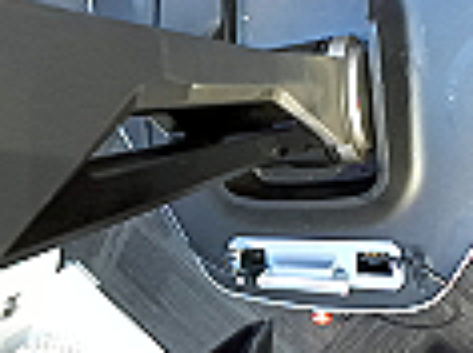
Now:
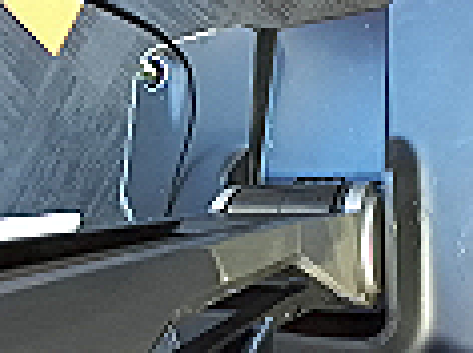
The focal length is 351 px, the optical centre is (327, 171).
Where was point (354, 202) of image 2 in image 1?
[338, 50]
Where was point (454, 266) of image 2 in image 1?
[445, 116]
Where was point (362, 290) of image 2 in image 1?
[351, 142]
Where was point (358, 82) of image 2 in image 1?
out of view
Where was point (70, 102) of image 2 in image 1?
hidden
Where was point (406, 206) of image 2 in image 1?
[393, 59]
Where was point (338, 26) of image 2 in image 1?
out of view
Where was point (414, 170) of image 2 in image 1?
[402, 21]
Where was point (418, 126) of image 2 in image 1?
out of view
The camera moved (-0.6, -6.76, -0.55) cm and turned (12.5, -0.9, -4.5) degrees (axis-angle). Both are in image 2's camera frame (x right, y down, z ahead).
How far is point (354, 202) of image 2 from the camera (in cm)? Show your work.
Same point in image 1: (338, 50)
Lens distortion: small
Corrected for the turn = (338, 50) rotated by (-12.5, 0.9, 4.5) degrees = (349, 132)
Disparity in y = 132 - 202 = -70 px
Pixels from centre = 132 - 171 = -39 px
Depth = (focal length × move down - pixels from centre × move ahead) / disparity = (351 × (-6.76) - (-39) × (-0.55)) / (-70) = (-2372.76 - 21.45) / (-70) = -2394.21 / (-70) = 34.2 cm
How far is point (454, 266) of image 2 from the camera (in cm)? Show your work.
Same point in image 1: (445, 116)
Lens distortion: small
Corrected for the turn = (445, 116) rotated by (-12.5, 0.9, 4.5) degrees = (451, 203)
Disparity in y = 203 - 266 = -63 px
Pixels from centre = 203 - 171 = 32 px
Depth = (focal length × move down - pixels from centre × move ahead) / disparity = (351 × (-6.76) - 32 × (-0.55)) / (-63) = (-2372.76 - (-17.6)) / (-63) = -2355.16 / (-63) = 37.4 cm
